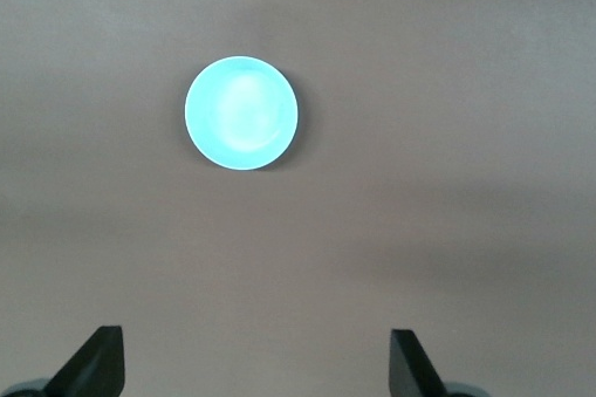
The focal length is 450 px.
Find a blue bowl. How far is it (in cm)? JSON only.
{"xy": [241, 113], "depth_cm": 51.7}
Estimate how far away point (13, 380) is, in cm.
61.1
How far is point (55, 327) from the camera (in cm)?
59.1
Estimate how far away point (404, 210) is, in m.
0.537
